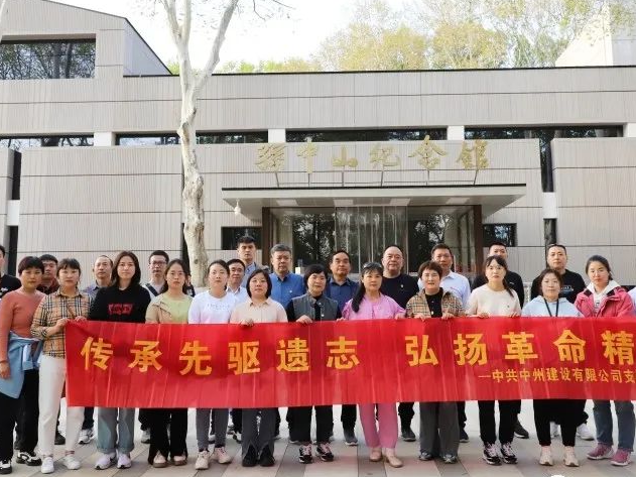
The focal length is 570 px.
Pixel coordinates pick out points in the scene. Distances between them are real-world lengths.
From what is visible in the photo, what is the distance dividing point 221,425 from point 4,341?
1.75 m

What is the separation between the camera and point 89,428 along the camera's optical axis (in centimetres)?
537

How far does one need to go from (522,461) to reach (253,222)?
42.4 feet

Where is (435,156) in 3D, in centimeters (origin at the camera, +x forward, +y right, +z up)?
(1624, 341, 237)

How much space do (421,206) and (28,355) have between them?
1190 cm

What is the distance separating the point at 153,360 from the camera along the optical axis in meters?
4.51

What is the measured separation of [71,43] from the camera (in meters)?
17.5

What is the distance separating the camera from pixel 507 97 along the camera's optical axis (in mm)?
16645

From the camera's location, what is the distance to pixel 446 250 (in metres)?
5.31

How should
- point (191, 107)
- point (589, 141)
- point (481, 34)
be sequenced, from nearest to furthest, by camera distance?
point (191, 107) < point (589, 141) < point (481, 34)

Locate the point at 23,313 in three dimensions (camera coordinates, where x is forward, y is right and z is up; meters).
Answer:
(4.42, -2.27, -0.57)

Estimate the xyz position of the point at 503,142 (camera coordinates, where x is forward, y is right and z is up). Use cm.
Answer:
(1641, 543, 281)

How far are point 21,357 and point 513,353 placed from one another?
3773 millimetres

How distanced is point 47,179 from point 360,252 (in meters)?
9.60

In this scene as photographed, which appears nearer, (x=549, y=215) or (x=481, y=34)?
(x=549, y=215)

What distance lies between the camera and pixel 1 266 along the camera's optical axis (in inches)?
210

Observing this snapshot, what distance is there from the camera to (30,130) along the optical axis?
17083 millimetres

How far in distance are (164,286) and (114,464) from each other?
1.55 meters

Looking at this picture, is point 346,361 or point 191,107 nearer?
point 346,361

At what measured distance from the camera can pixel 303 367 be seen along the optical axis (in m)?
4.52

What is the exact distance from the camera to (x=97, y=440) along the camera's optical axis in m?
4.78

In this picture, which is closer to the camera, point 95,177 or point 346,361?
point 346,361

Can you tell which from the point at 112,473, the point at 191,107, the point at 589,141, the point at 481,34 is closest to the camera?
the point at 112,473
